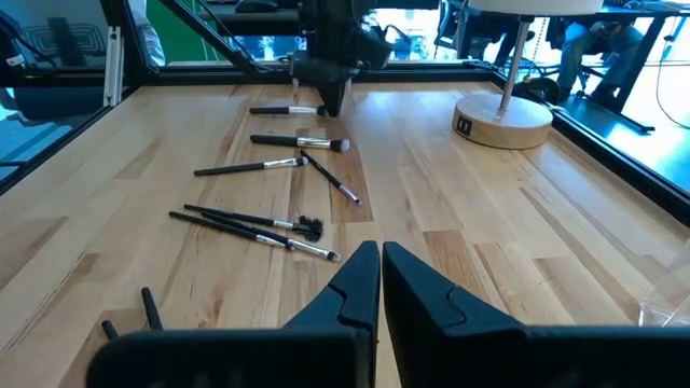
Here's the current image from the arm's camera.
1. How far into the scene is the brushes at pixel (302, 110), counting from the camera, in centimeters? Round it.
59 cm
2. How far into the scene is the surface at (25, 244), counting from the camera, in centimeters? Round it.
32 cm
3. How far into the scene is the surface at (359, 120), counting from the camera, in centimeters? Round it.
57 cm
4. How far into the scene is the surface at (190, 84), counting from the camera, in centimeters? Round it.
70 cm
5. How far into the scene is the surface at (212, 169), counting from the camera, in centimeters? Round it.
43 cm
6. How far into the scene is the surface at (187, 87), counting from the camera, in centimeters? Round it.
68 cm
